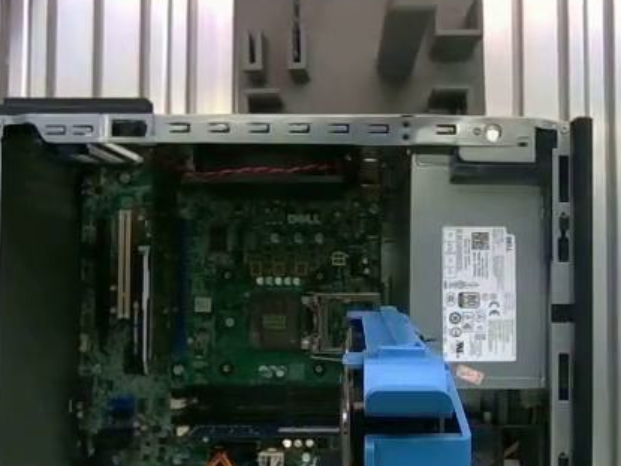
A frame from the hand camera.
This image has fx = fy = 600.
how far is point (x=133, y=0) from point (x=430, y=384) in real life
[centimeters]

50.2 centimeters

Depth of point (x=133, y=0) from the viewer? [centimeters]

52.6 centimeters

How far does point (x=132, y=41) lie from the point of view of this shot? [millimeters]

524 millimeters

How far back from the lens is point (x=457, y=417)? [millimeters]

115 millimeters

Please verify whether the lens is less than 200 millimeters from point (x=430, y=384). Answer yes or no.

yes

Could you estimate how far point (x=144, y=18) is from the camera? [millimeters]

526 millimeters

